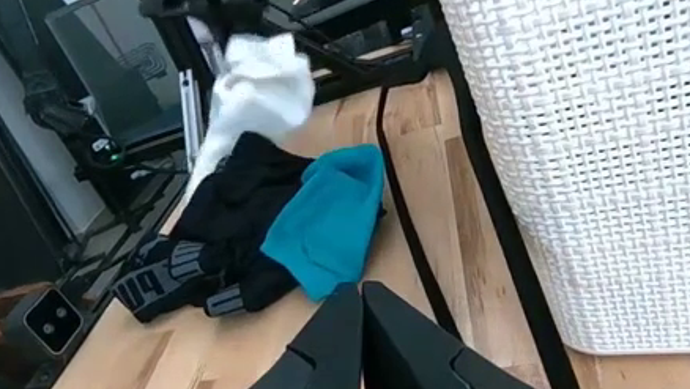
Is point (415, 111) set back farther from the camera than point (380, 191)? Reply YES or NO.
YES
Quick sanity check: point (344, 372) more than 0.036 metres out from the camera? Reply YES or NO.
YES
Depth reading at point (185, 3)? Use meters. A rough figure will do. Answer in a sentence.
Along the camera's viewing axis, point (185, 3) is 0.51 metres out.
